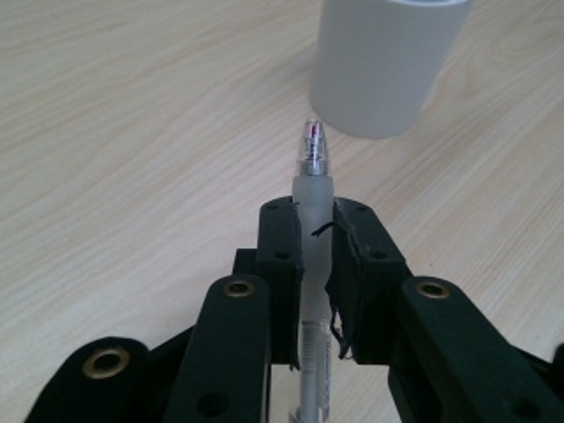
Estimate how far from the lens the pen is.
9.8 cm
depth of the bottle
I can't see the bottle here.
Give a pixel on the cup, and its distance along the optical axis in cm.
column 385, row 62, 22.2 cm
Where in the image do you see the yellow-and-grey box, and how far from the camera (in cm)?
I don't see any yellow-and-grey box in this image.
